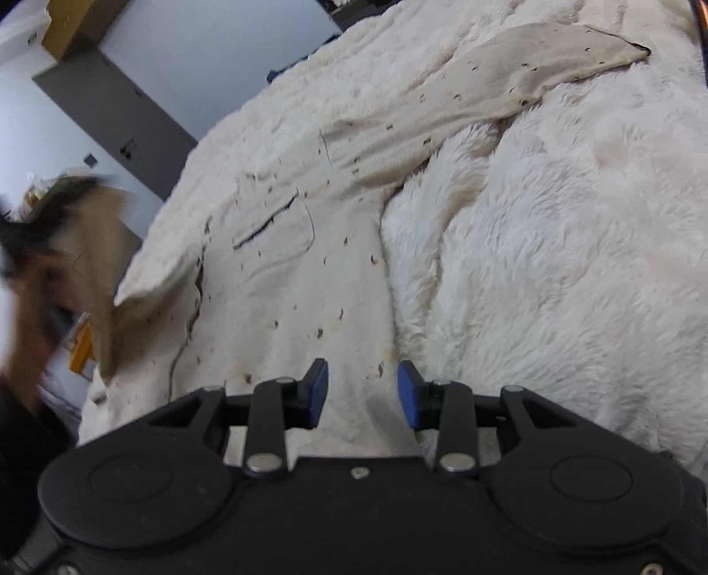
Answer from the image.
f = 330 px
### How far is the surface at (594, 510) located from the surface at (615, 294), in inches? Roughly is fine.
5 inches

### Estimate depth: the bed at (553, 248). I need it in inches. Roughly is fine.
6 inches

### Can you tell if the surface at (594, 510) is closer to the camera than the surface at (495, 253)? Write 1 for yes and 0 for no.
1

### How far apart are the bed at (553, 248) and the surface at (560, 414) in real space, point to point, in inches? Roughly is fine.
4 inches

### Looking at this photo, what's the depth of the surface at (560, 414), in inches? Roughly is fine.
3 inches

